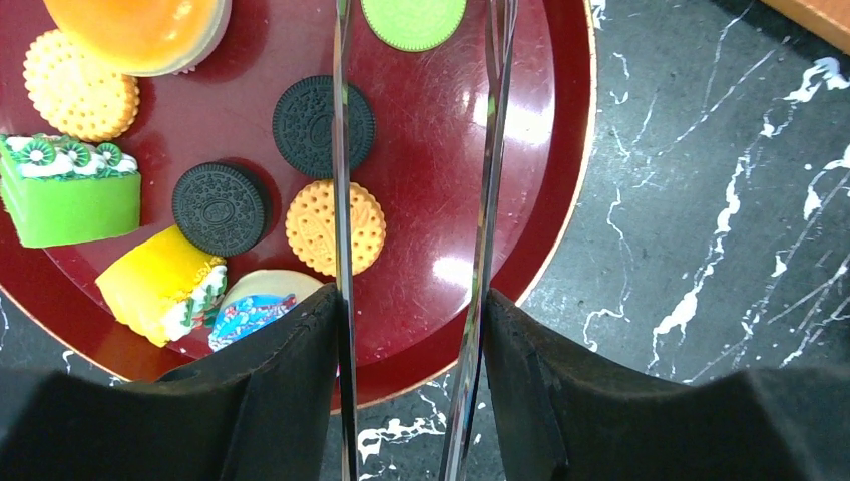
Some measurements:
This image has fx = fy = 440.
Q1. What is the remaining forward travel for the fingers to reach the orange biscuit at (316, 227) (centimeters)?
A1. 5.6

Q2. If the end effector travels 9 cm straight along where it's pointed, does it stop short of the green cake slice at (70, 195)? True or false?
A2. false

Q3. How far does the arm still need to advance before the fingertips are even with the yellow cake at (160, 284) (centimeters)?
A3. 2.7

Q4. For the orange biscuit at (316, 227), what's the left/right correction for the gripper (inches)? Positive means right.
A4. -1.8

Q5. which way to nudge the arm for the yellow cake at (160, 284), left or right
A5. left

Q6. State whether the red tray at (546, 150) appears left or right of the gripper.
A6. right

